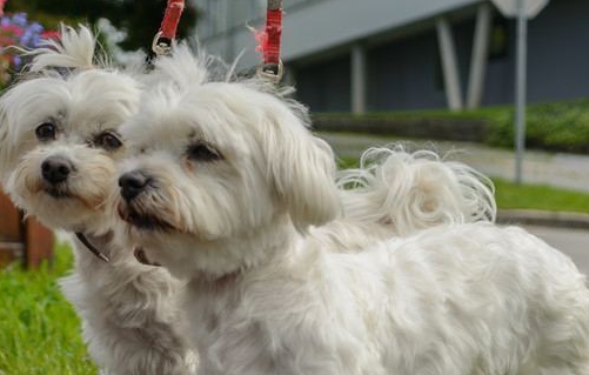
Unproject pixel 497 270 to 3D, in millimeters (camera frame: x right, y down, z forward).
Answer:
(562, 232, 2979)

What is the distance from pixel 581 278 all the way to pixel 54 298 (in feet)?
10.7

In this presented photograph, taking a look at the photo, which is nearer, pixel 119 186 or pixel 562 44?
pixel 119 186

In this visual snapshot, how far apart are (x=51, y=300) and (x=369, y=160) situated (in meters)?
2.31

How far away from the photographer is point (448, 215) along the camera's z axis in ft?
11.7

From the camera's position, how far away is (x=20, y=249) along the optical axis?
7.04 metres

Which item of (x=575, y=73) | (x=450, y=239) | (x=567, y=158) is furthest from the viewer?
(x=575, y=73)

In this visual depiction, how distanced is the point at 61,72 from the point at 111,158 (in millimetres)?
466

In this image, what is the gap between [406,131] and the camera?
1031 inches

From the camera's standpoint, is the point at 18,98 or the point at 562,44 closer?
the point at 18,98

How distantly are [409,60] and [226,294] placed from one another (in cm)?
3036

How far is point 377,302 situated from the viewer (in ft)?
9.05

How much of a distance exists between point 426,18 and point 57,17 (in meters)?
11.6

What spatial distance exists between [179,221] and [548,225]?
1054 cm

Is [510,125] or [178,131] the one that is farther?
[510,125]

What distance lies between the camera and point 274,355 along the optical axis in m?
2.57

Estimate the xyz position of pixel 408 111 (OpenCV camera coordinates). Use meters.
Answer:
(3.39, -2.27, 32.09)

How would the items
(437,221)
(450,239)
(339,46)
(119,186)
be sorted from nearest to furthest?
1. (119,186)
2. (450,239)
3. (437,221)
4. (339,46)

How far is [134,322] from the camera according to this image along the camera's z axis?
3118mm

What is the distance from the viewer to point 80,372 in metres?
4.41

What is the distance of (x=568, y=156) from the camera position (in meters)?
19.8

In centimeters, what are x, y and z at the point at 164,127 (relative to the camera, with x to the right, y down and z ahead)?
(-31, -14, 255)

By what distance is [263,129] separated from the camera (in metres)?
2.49
